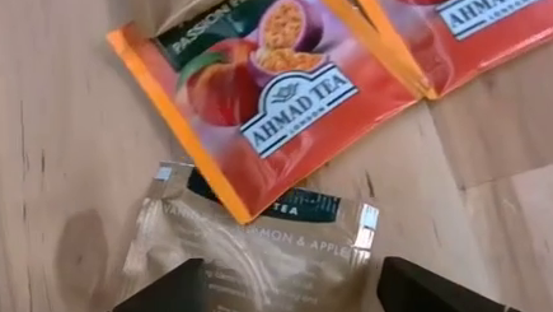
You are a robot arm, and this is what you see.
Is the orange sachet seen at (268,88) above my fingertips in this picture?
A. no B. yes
B

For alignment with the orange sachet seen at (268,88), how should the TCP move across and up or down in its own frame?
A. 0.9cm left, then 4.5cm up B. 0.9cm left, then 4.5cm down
A

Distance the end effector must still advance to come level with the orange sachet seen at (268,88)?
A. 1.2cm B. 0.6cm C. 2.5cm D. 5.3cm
C

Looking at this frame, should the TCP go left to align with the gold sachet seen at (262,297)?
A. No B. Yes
B

